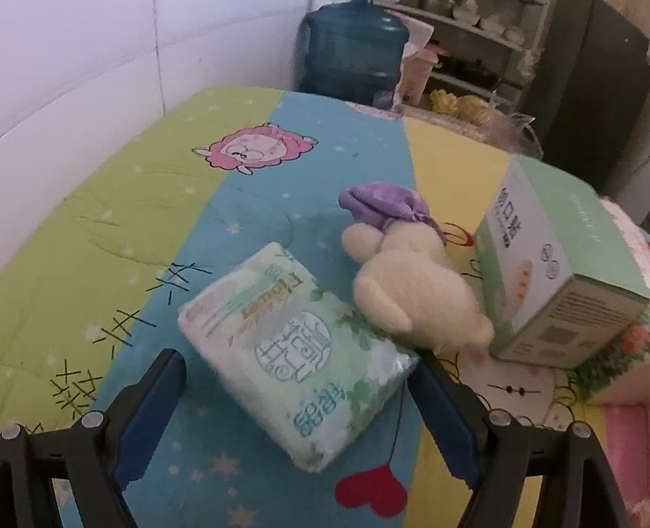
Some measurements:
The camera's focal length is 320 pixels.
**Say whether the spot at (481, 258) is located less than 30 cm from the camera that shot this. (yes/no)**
Yes.

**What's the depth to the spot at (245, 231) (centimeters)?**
17.2

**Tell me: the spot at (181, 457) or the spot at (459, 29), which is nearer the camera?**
spot at (181, 457)

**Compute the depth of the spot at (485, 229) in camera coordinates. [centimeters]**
17.7

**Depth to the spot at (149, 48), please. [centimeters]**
21.4

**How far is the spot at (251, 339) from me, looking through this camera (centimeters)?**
9.9

